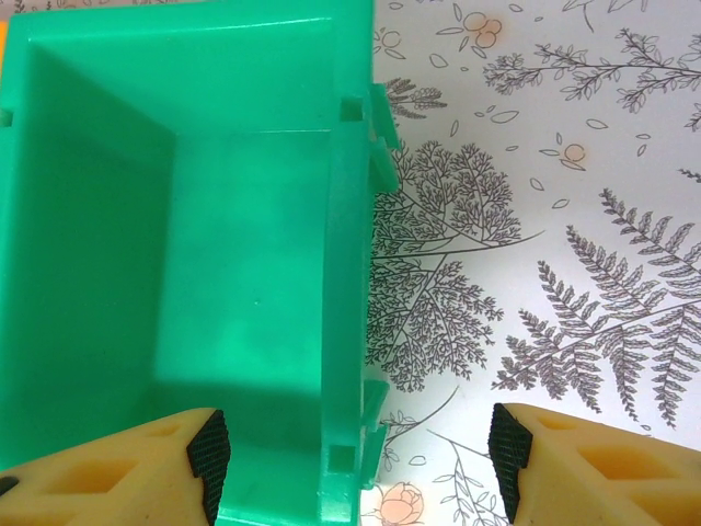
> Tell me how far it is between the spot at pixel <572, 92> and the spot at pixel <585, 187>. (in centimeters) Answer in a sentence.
Taking depth into account, the spot at pixel <572, 92> and the spot at pixel <585, 187> are 4.0 centimeters apart.
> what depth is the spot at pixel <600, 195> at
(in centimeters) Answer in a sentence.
The camera sees the spot at pixel <600, 195> at a depth of 17.0 centimeters.
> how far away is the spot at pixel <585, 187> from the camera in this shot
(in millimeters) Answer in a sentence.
Seen from the camera, the spot at pixel <585, 187> lies at a depth of 171 millimeters.
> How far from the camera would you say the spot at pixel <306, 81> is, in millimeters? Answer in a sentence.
In this image, the depth of the spot at pixel <306, 81> is roughly 150 millimeters.
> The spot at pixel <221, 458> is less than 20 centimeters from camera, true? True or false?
true
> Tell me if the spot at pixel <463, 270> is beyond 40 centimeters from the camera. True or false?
false
